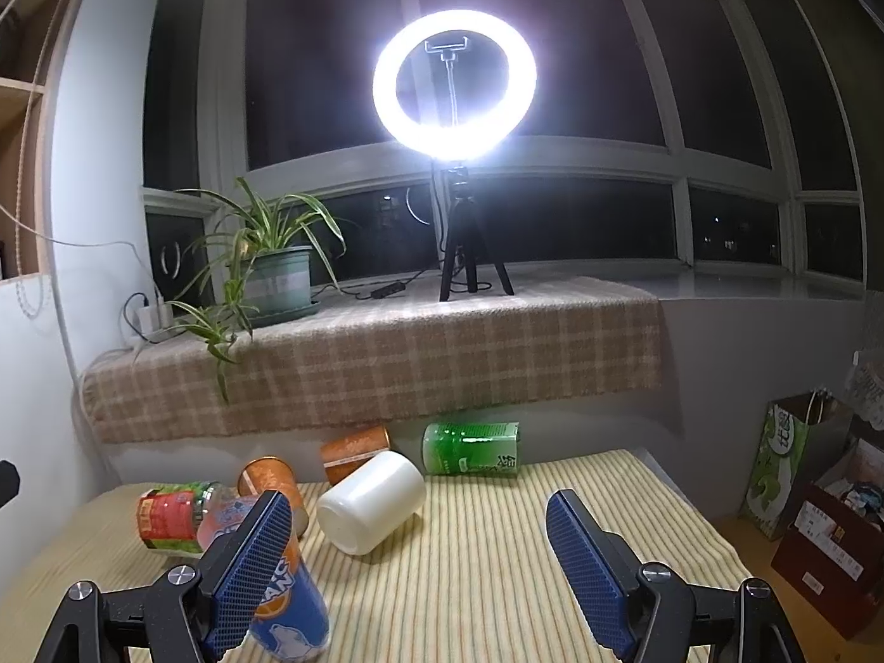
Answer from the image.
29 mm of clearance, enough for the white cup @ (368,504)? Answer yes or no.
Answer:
no
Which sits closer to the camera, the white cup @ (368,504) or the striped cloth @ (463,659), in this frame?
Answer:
The striped cloth is in front.
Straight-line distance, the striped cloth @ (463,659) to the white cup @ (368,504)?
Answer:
~15.7 cm
